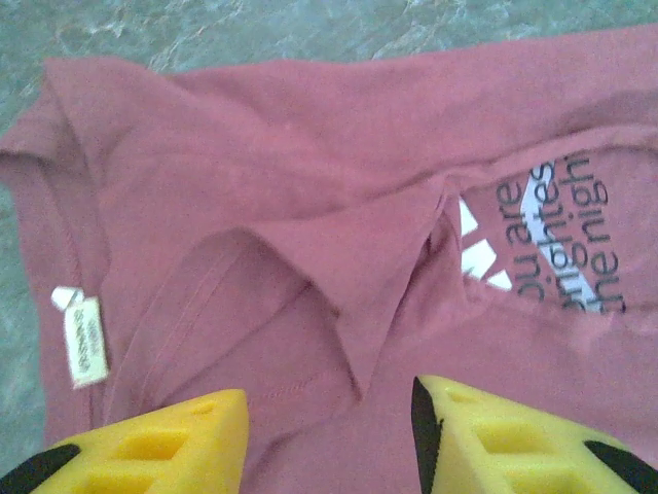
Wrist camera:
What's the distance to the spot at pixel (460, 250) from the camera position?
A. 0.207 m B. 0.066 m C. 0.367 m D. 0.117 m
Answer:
A
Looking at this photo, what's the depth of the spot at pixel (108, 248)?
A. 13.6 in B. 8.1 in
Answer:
B
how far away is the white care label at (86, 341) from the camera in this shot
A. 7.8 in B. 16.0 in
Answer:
A
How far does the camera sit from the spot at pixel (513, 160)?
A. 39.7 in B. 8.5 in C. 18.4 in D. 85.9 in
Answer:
B
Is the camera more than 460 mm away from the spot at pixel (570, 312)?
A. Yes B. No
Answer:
B
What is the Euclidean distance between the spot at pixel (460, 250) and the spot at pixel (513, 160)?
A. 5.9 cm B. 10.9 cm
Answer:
A
